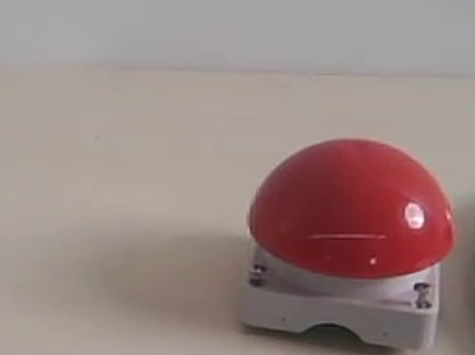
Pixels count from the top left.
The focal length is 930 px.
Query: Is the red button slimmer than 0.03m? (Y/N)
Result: N
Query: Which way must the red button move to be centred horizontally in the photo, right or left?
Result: left
